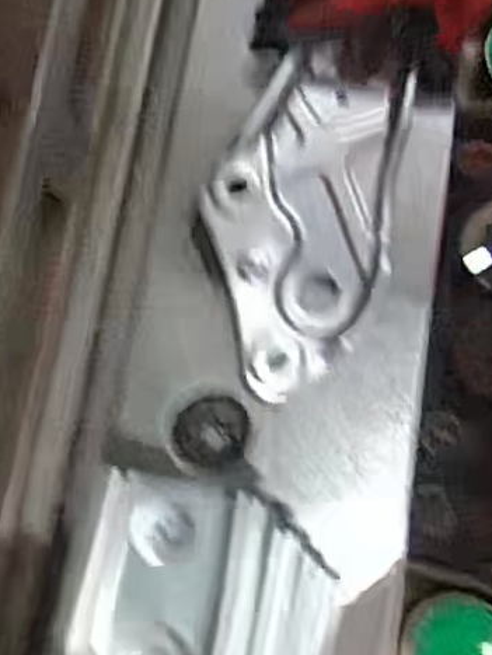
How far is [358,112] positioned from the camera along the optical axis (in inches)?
20.04

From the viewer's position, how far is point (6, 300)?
0.426 m

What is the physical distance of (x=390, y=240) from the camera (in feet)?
1.641

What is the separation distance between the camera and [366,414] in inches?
19.64

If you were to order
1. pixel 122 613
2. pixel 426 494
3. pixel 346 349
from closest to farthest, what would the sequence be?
pixel 122 613 < pixel 346 349 < pixel 426 494

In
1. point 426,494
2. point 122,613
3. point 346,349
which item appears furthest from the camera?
point 426,494

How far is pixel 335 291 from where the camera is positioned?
49.4 cm

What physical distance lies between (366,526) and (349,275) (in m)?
0.138

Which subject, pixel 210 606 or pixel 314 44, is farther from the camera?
pixel 314 44

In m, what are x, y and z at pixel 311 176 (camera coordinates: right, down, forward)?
(0.038, -0.088, 0.501)

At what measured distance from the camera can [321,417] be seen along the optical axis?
1.628 feet

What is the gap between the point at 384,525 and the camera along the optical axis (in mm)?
499

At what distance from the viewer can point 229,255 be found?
1.615ft

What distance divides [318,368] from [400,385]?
0.049 meters

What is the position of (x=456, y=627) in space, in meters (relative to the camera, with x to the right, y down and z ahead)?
(0.151, 0.211, 0.651)

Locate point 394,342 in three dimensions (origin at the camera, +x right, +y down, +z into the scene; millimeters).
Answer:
(84, 8, 498)

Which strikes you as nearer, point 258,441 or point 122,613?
point 122,613

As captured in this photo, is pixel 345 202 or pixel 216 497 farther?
pixel 345 202

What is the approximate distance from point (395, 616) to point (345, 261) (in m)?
0.232

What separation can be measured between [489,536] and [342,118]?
304mm

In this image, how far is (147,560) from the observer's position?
1.358 ft

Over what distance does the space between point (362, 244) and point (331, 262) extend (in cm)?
2.1
